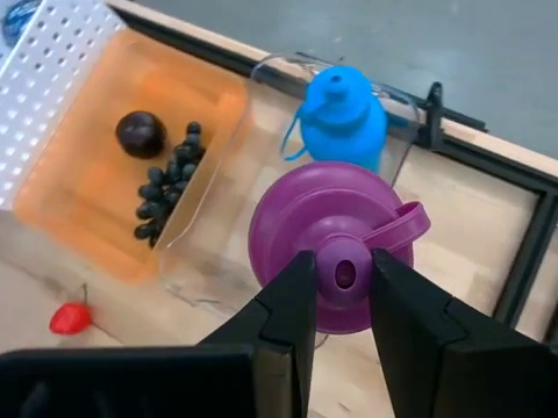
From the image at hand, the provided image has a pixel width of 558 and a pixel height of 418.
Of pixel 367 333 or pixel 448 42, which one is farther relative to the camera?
pixel 448 42

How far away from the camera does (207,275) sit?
0.459 meters

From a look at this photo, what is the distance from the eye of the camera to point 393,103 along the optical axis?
1.416 ft

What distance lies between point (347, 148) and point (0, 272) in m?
0.488

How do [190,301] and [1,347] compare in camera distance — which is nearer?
[190,301]

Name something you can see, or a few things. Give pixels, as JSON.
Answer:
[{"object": "purple bottle", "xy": [321, 238]}]

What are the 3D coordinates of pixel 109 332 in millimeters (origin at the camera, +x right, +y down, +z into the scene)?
(-202, 149, 474)

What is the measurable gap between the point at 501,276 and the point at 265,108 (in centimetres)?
33.7

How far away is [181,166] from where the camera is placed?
1.442ft

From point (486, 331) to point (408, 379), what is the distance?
0.021m

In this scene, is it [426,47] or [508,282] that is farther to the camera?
[426,47]

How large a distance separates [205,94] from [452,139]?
1.010 feet

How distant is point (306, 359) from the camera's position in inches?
2.87

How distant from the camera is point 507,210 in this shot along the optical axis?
1.285ft

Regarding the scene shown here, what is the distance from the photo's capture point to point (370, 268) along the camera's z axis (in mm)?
102

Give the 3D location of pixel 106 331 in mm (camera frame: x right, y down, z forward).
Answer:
(-207, 148, 475)

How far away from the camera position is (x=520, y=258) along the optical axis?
1.212ft

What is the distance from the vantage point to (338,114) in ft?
0.862
